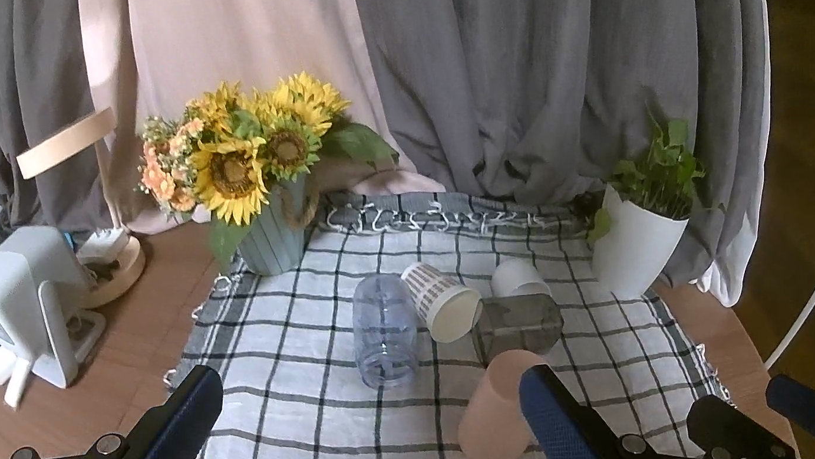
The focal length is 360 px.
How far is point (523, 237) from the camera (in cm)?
57.4
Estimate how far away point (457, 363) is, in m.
0.391
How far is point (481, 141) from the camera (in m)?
0.537
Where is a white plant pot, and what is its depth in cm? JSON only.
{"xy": [638, 246], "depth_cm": 39.4}
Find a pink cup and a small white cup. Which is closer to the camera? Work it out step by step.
Pink cup: pixel (494, 435), depth ≈ 26.3 cm
Small white cup: pixel (451, 307), depth ≈ 38.9 cm
Compare the depths: 26.3 < 38.9
Answer: pink cup
